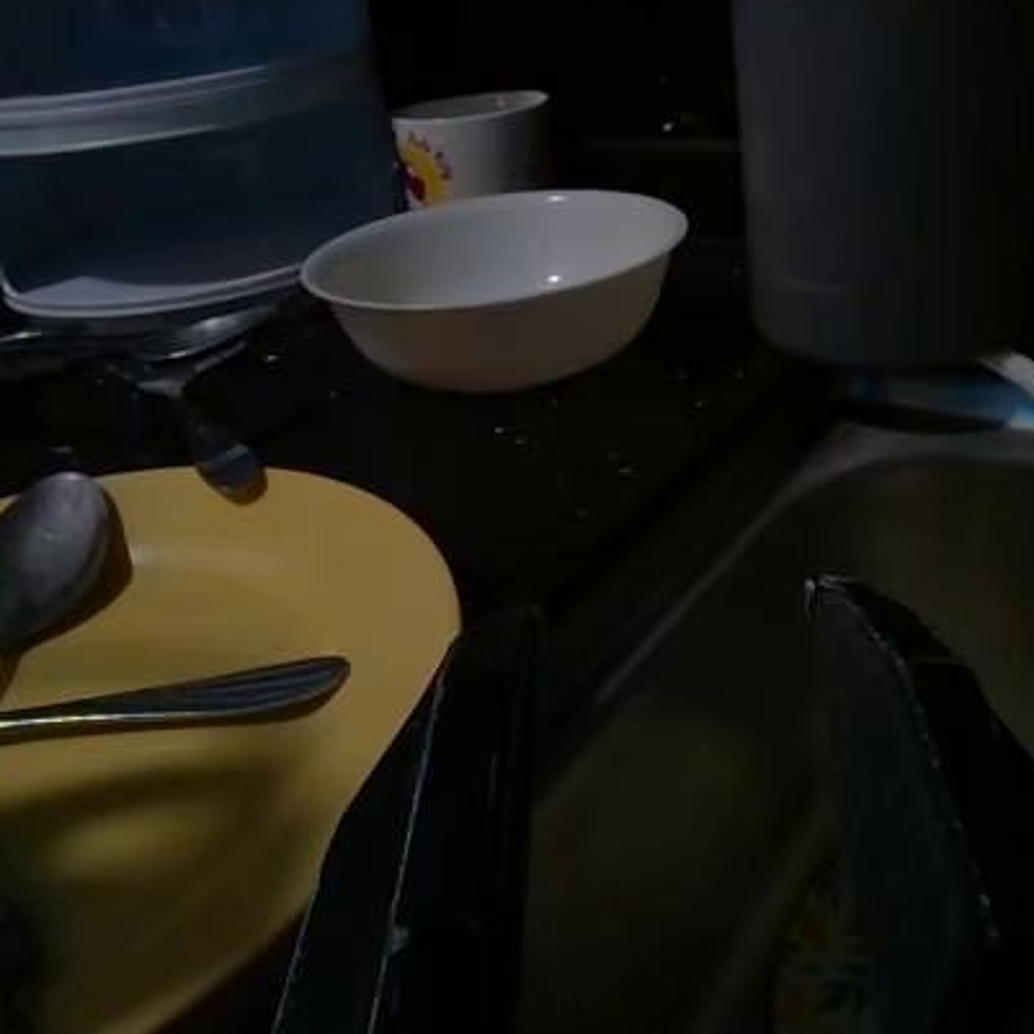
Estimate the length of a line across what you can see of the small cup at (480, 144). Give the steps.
Real size ≈ 7.5 cm
Opposite edges: (401, 158), (543, 134)
Apparent size = √((543 − 401)² + (158 − 134)²) = 144 px
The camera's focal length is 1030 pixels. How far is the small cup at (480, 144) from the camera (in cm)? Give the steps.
Distance from the camera = focal length × real size ÷ apparent size = 1030 × 7.5 ÷ 144 = 53.6 cm
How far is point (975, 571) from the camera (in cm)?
39.1
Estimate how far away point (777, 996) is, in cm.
39.0
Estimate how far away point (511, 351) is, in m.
0.375
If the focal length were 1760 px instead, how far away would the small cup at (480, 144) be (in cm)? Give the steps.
Distance from the camera = focal length × real size ÷ apparent size = 1760 × 7.5 ÷ 144 = 91.7 cm
